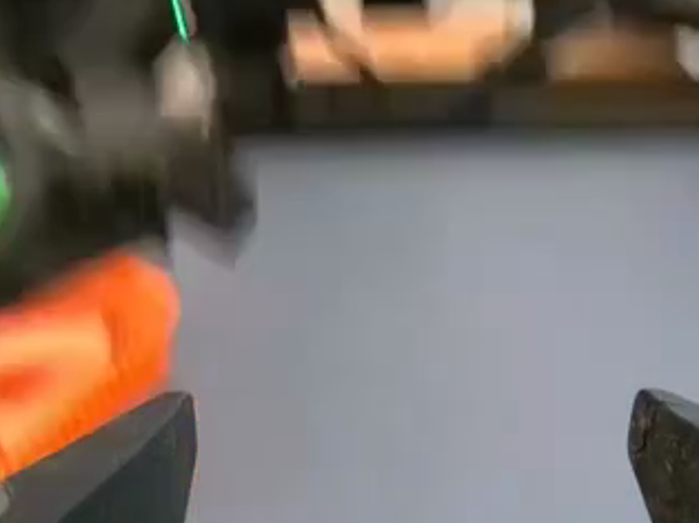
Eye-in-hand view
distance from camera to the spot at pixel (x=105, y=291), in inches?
14.1 in

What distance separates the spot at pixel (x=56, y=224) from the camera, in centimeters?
21.5 cm

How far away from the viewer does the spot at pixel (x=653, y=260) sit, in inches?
17.2 in

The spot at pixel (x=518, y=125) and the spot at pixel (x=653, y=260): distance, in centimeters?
14.0 cm

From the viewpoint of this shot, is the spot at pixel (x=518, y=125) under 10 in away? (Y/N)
N

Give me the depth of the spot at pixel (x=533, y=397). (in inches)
14.3 in

